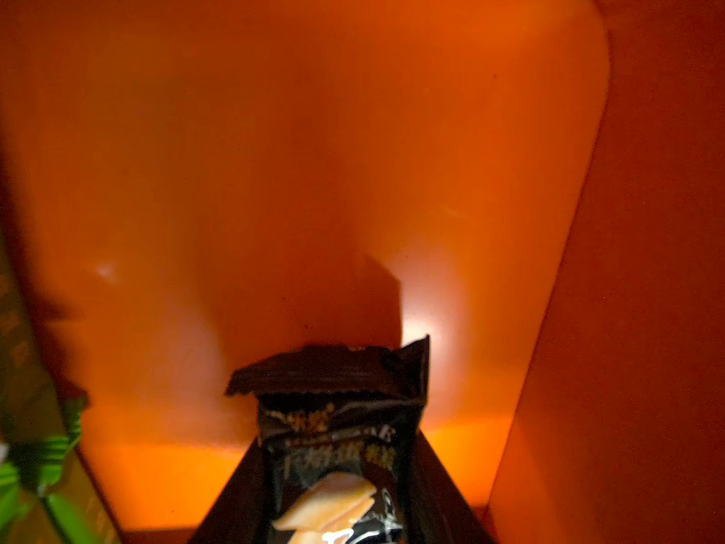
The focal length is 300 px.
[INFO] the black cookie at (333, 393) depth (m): 0.07
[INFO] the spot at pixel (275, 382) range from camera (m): 0.07
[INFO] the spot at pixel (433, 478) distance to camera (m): 0.06
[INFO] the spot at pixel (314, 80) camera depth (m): 0.06
